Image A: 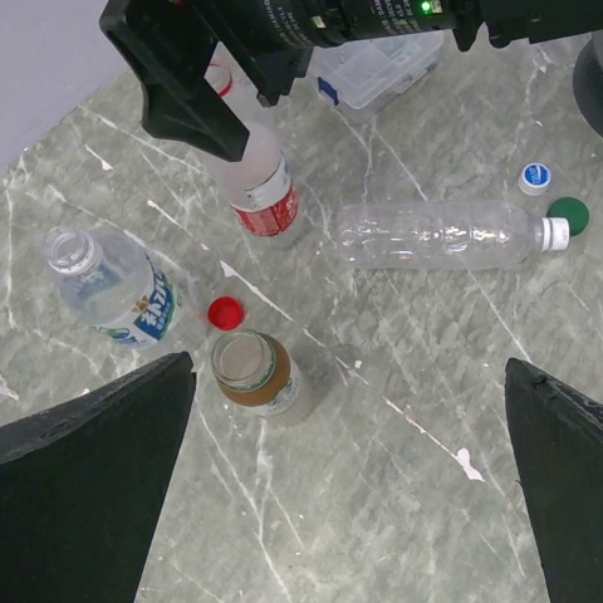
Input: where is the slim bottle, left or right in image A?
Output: Right
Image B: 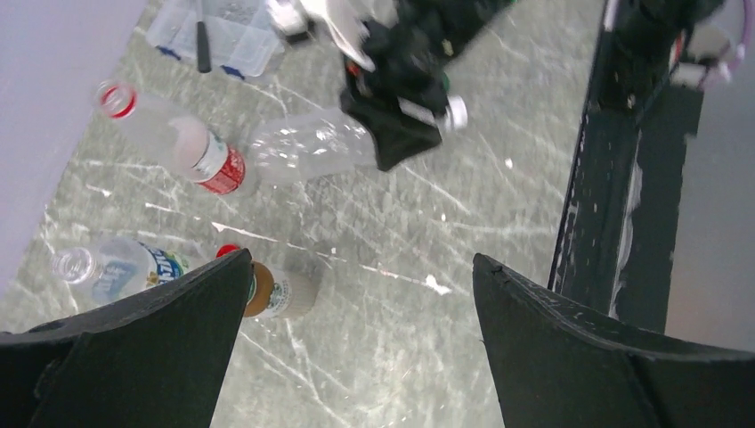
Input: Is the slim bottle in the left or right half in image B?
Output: Left
